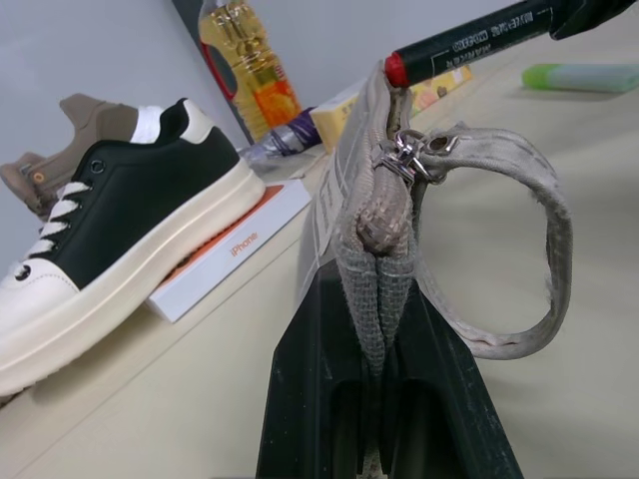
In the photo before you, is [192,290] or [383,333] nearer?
[383,333]

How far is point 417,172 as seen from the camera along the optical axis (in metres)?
0.072

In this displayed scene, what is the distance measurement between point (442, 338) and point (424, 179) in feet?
0.095

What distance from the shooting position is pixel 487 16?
159 mm

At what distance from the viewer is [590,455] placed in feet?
0.371

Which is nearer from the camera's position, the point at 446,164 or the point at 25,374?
the point at 446,164

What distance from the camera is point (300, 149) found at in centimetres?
54.4

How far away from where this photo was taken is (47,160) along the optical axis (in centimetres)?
36.4

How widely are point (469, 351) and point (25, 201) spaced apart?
423 millimetres

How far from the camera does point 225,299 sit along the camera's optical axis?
303 millimetres

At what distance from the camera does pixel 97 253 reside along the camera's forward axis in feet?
0.918

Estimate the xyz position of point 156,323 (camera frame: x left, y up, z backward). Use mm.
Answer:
(132, -68, -319)

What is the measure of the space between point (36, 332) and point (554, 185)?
0.990ft

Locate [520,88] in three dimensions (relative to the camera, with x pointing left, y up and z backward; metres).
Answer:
(-0.207, 0.156, -0.397)

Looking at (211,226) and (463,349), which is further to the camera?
(211,226)

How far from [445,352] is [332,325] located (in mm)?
18

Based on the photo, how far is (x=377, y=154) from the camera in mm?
77

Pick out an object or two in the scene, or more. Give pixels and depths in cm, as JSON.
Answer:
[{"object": "highlighter", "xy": [584, 76], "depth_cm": 32.6}, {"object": "flat white box", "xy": [225, 244], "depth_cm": 33.5}]
